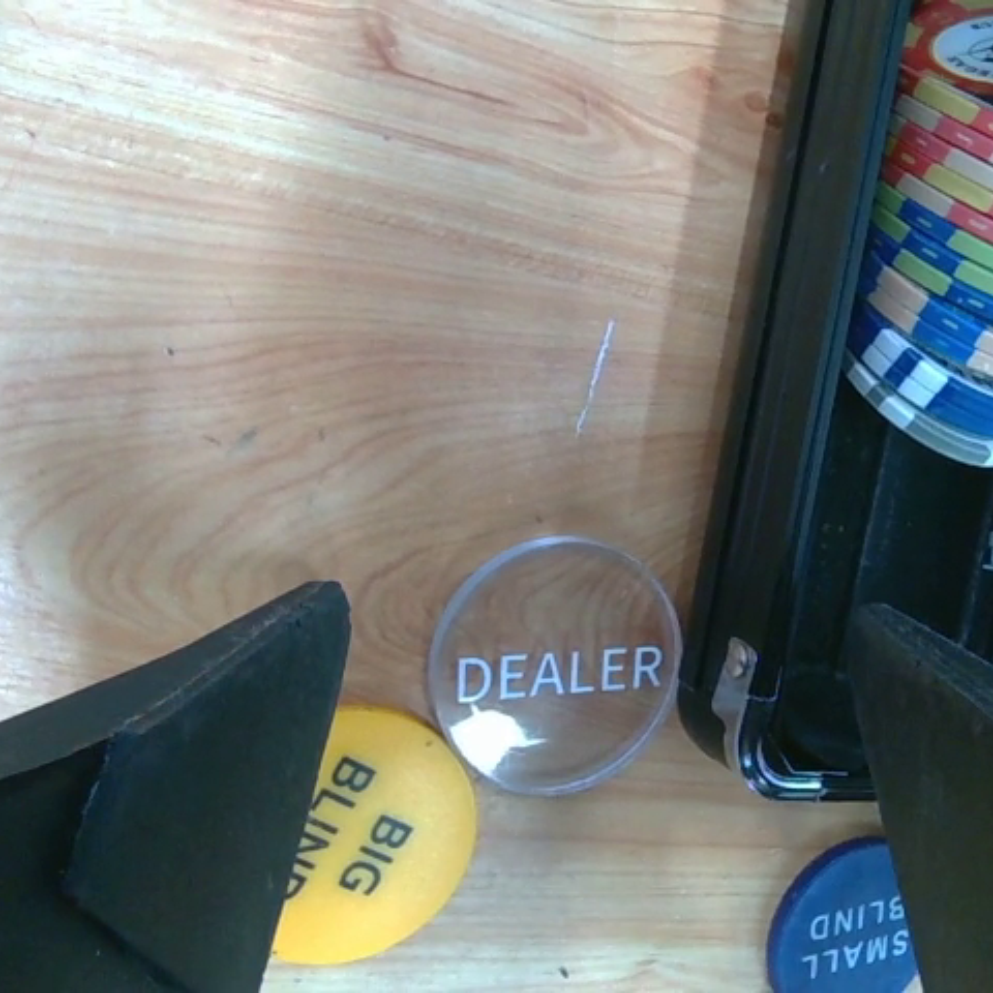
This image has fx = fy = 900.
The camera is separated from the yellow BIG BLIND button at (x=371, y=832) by 16.1 cm.
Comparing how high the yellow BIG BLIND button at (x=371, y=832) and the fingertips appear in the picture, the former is lower.
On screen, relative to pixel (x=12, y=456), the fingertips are lower.
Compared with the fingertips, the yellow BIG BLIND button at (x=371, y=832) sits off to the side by 4.0 cm to the left.
